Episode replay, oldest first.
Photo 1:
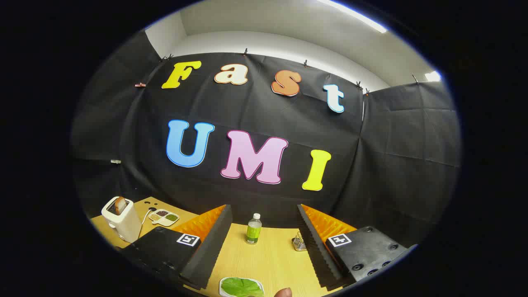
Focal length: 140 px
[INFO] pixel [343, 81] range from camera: 83.7 cm
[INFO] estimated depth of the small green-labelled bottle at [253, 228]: 51.0 cm
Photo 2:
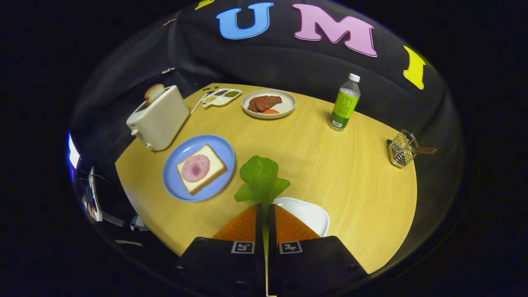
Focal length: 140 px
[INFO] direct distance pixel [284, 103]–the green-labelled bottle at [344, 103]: 24.6 cm
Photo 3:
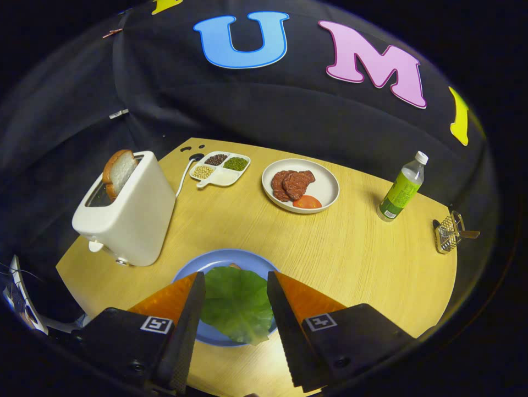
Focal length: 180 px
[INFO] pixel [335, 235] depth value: 37.5 cm
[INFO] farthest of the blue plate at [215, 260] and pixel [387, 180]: pixel [387, 180]
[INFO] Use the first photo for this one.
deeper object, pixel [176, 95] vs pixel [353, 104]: pixel [353, 104]
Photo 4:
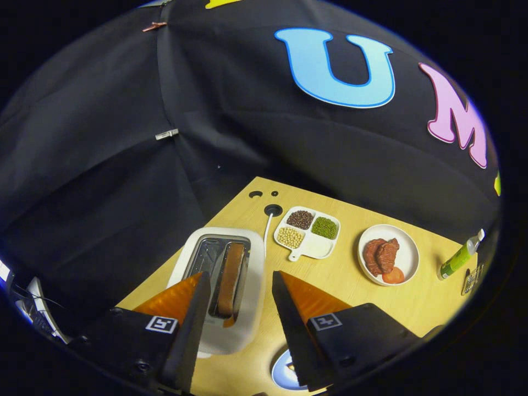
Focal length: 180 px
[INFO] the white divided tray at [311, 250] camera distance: 41.5 cm
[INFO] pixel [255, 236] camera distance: 25.8 cm
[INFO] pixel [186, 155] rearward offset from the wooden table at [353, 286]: 42.0 cm
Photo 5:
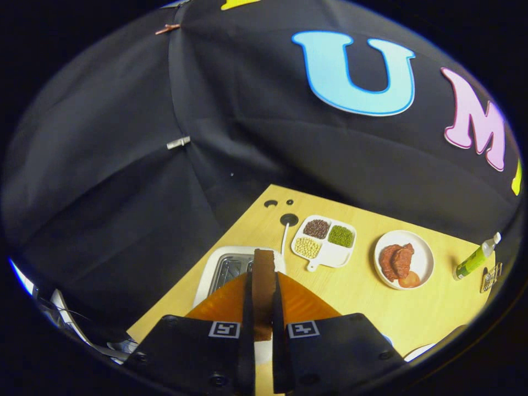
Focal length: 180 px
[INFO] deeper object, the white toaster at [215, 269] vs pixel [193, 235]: pixel [193, 235]
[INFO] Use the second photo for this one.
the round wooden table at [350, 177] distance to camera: 29.4 cm
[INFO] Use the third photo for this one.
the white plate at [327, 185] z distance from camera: 48.1 cm
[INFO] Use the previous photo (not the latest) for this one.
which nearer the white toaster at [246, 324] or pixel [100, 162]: the white toaster at [246, 324]
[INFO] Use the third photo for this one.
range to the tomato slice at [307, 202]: 43.0 cm
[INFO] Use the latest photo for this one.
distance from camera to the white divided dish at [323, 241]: 44.4 cm
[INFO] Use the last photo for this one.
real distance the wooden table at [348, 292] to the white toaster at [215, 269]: 30.8 cm
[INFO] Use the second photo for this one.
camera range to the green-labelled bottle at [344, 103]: 31.3 cm
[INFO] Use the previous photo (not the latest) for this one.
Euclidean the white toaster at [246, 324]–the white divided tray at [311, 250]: 29.5 cm
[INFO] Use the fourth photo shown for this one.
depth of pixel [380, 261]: 34.7 cm
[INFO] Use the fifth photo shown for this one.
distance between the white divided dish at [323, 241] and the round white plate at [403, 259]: 23.6 cm
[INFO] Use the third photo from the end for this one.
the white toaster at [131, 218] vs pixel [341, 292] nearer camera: the white toaster at [131, 218]
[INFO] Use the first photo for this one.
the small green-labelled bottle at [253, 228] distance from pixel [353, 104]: 116.4 cm
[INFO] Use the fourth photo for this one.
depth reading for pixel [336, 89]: 37.8 cm
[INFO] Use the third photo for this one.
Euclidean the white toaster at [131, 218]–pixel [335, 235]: 40.2 cm
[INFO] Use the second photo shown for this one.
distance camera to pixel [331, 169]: 31.2 cm
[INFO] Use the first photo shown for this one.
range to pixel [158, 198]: 71.2 cm
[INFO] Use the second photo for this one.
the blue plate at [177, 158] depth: 32.6 cm
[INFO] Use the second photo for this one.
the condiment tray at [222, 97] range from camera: 53.7 cm
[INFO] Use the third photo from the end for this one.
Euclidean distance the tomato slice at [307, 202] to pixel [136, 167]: 38.1 cm
